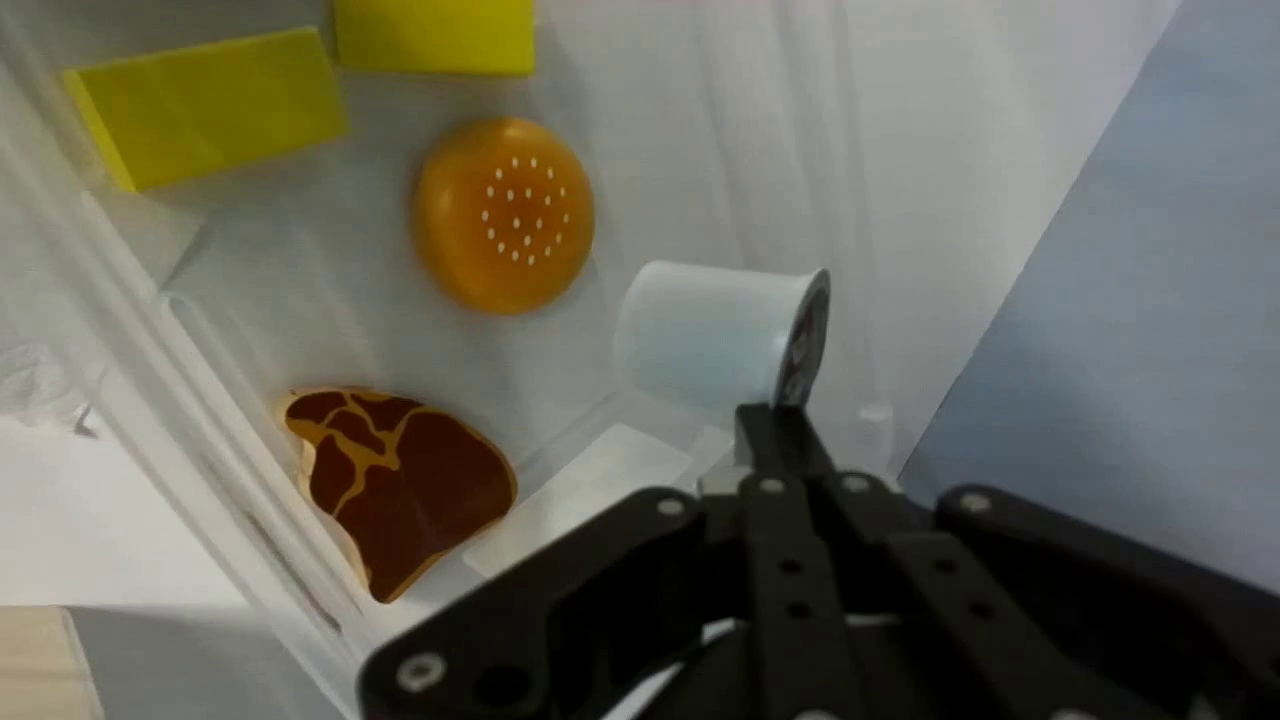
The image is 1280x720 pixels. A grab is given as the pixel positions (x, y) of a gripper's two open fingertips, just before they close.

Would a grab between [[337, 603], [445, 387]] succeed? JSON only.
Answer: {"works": true}

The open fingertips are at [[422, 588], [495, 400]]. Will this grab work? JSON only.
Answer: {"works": true}

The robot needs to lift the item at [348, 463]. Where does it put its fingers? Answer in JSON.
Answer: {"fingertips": [[351, 613], [482, 404]]}

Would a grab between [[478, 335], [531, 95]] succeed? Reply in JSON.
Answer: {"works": true}

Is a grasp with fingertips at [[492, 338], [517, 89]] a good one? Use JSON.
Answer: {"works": false, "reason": "blocked"}

